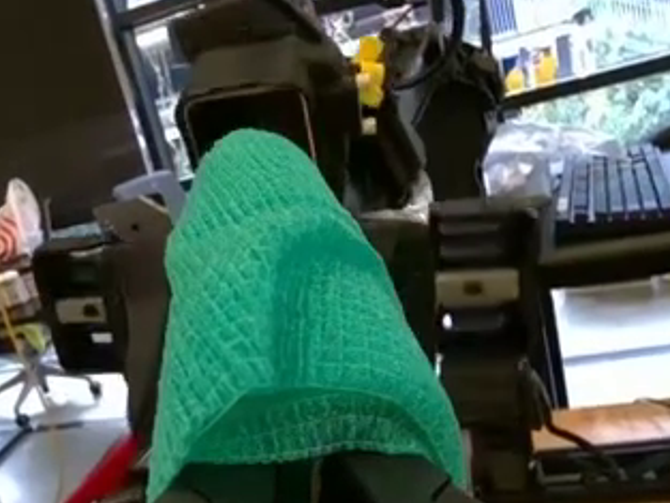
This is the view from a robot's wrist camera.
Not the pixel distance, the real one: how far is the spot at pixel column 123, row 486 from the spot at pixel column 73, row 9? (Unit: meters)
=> Roughly 2.308 m in a straight line.
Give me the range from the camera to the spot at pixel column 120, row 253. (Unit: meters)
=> Depth: 0.250 m.
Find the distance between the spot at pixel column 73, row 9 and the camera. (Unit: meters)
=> Its depth is about 3.303 m.
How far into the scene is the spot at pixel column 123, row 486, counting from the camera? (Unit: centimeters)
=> About 234.0 cm.
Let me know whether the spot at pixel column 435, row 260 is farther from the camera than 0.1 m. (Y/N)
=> Y
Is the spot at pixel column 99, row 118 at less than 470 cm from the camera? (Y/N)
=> Y
